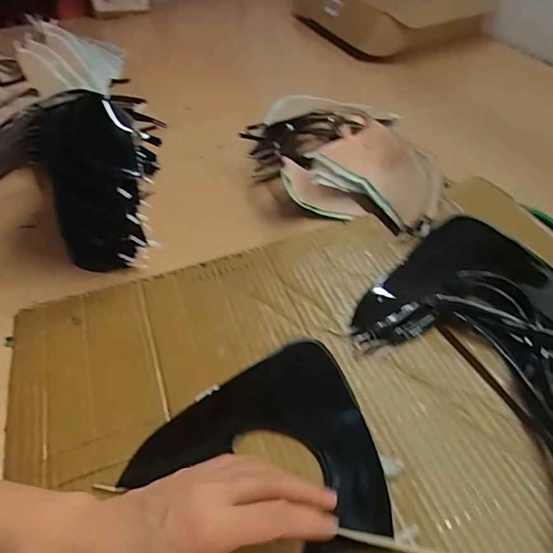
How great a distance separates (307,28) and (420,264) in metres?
0.82

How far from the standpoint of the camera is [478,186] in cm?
55.8

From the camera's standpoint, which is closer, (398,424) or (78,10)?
(398,424)

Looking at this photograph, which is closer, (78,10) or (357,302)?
(357,302)

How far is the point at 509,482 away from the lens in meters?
0.33

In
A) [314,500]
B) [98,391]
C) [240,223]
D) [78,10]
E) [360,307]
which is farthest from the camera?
[78,10]

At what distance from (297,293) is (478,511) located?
0.829 ft

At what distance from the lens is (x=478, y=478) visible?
1.097 ft

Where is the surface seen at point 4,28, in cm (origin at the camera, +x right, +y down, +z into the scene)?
(-70.5, -64.4, 111.5)

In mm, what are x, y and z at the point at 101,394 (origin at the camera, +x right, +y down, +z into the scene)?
(-161, 108, 395)

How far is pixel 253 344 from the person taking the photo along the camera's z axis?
428mm

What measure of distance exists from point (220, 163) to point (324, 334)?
35.2 centimetres

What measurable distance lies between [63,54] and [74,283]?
22.27 inches

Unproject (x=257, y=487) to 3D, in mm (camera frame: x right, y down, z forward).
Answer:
(-12, 128, 260)

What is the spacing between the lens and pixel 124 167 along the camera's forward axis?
1.441 feet

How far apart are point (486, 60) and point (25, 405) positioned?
3.801 ft

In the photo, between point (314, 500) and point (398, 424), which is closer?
point (314, 500)

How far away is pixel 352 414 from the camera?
1.223 ft

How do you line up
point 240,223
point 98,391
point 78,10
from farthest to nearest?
point 78,10
point 240,223
point 98,391

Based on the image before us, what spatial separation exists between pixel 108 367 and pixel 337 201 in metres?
0.35

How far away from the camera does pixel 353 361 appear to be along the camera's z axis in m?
0.41

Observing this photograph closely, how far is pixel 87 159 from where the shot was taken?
17.17 inches

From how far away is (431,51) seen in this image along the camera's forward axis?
0.94 m
